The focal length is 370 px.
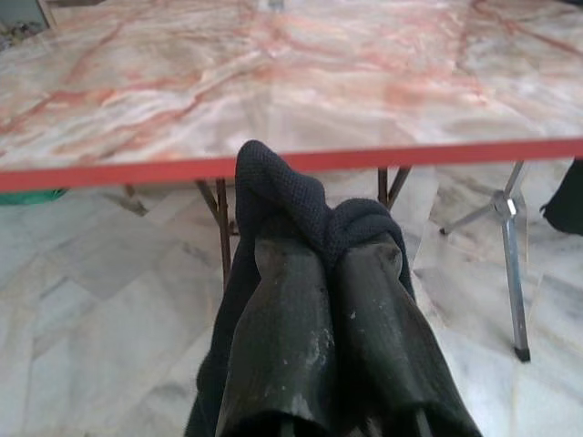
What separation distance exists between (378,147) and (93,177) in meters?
0.190

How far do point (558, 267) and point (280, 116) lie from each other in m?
1.193

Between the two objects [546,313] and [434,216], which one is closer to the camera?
[546,313]

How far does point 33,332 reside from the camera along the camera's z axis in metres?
1.058

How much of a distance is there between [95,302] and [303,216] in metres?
1.241

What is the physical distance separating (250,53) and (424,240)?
3.265 feet

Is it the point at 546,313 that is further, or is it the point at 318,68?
the point at 546,313

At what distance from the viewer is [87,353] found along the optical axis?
3.240ft

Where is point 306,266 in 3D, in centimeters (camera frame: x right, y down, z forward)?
(0.3, 0.9, 7.4)

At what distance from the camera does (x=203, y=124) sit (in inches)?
10.87

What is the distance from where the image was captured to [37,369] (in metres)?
0.961

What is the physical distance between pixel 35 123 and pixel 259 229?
0.960ft

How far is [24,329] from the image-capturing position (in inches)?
42.09

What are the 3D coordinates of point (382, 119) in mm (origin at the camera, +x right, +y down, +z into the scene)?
(66, -73, 267)

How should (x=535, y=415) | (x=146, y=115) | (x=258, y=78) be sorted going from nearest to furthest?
(x=146, y=115) → (x=258, y=78) → (x=535, y=415)

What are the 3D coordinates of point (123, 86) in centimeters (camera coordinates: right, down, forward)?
(-16.4, -13.1, 35.4)

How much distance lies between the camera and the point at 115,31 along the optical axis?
562 millimetres

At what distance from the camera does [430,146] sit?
0.238 meters

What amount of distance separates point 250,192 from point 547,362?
3.503 feet

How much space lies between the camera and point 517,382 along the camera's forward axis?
0.850m

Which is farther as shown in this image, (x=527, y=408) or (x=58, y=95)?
(x=527, y=408)

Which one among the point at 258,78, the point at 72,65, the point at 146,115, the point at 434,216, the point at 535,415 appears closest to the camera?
the point at 146,115

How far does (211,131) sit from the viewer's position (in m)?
0.266
